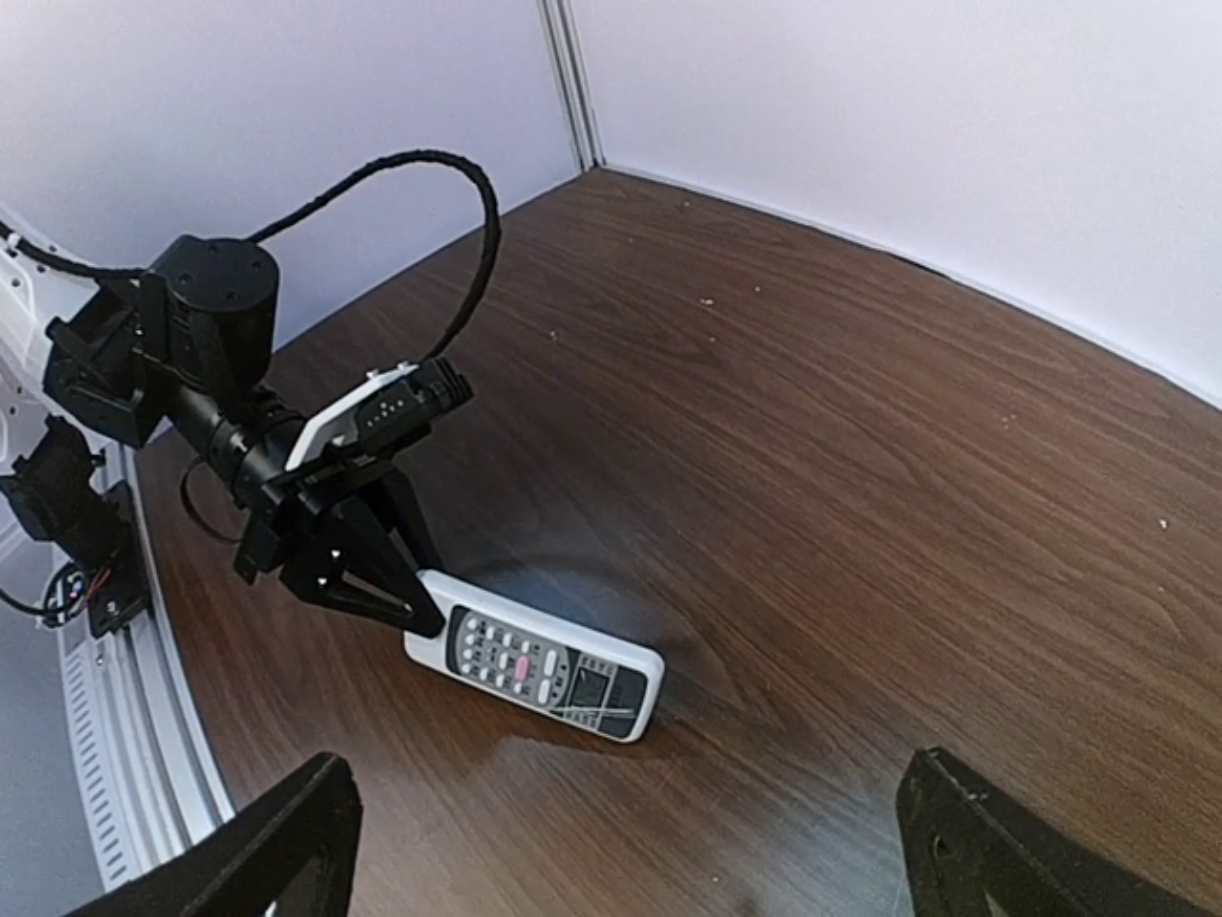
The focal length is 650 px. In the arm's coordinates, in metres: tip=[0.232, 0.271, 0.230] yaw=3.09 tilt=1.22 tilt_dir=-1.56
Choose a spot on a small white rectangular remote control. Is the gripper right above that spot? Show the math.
Small white rectangular remote control: pixel (592, 679)
Spot straight below the gripper: (712, 914)
Gap right in the image ≈ -0.045 m
Gap up in the image ≈ 0.106 m
Image right, in the arm's axes = (cos(yaw), sin(yaw)) = (cos(3.09), sin(3.09)) = (-0.999, 0.052)
Image up, in the arm's axes = (-sin(yaw), cos(yaw)) = (-0.052, -0.999)
Move = gap right × image right + gap up × image up = -0.045 × (-0.999, 0.052) + 0.106 × (-0.052, -0.999) = (0.039, -0.108) m
Target = tip + move = (0.232, 0.271) + (0.039, -0.108) = (0.271, 0.163) m
Distance to move = √(0.039² + (-0.108)²) = 0.115 m
Lined up (within 0.02 m)? 0.115 ≥ 0.02, so no
